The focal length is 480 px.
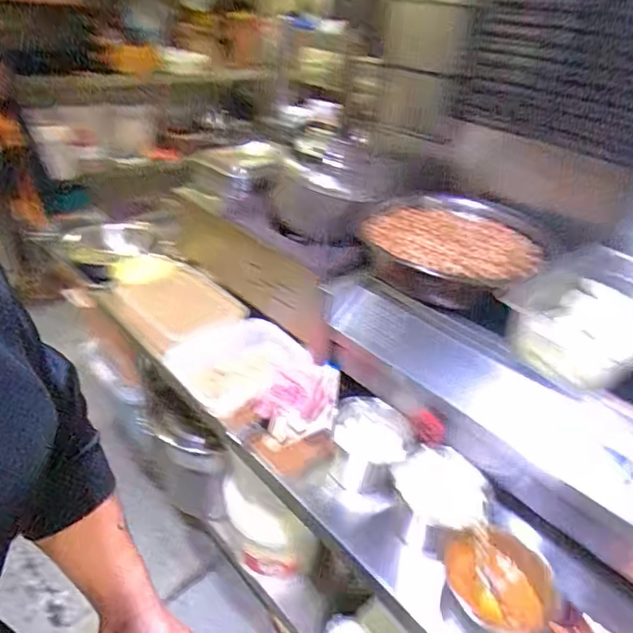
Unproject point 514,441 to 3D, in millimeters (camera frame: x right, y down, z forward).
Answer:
(279, 176, 673)

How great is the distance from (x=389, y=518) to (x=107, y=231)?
3.948ft

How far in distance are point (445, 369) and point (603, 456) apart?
24.3 centimetres

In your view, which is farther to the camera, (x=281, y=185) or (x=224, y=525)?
(x=224, y=525)

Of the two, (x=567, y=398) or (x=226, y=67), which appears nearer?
(x=567, y=398)

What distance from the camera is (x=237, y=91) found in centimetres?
251.4

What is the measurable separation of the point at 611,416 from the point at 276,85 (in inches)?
86.96

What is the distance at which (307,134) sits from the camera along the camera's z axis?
115.1cm

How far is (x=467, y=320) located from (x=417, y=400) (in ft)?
0.510

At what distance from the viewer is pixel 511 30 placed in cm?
64.4

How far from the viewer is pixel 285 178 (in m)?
1.037

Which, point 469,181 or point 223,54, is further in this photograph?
point 223,54

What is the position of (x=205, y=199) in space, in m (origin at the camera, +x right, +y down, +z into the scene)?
(-0.271, -0.285, 1.164)

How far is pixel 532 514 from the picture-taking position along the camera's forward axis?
72.9cm

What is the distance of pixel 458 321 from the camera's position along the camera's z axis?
2.591 feet

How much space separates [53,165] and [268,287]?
182.0 cm

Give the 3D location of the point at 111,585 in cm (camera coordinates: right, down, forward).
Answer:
(-19.7, 25.8, 45.9)

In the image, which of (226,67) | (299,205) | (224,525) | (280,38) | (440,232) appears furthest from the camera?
(226,67)

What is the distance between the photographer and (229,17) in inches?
80.84

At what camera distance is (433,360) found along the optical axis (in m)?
0.790

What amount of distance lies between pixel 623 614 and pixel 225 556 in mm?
1116

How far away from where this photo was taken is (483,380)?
71.8 centimetres

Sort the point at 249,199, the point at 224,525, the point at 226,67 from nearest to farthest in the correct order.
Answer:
1. the point at 249,199
2. the point at 224,525
3. the point at 226,67
